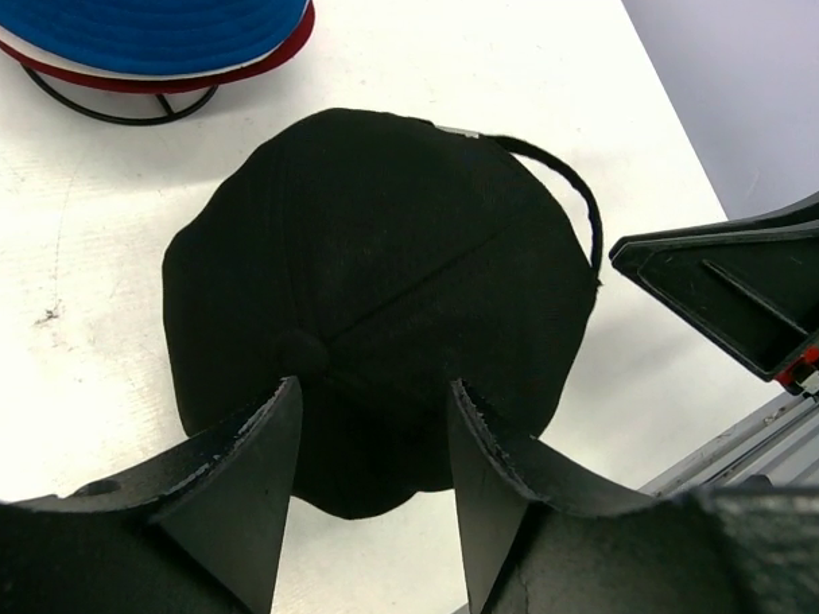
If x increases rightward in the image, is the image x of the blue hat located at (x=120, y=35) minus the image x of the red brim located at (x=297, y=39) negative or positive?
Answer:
Negative.
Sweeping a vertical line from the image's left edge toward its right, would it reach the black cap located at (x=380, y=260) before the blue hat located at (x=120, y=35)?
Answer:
No.
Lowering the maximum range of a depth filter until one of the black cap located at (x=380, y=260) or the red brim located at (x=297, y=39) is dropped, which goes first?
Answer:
The red brim.
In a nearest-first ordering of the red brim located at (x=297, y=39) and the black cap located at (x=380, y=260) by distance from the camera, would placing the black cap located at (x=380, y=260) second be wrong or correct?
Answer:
Wrong.
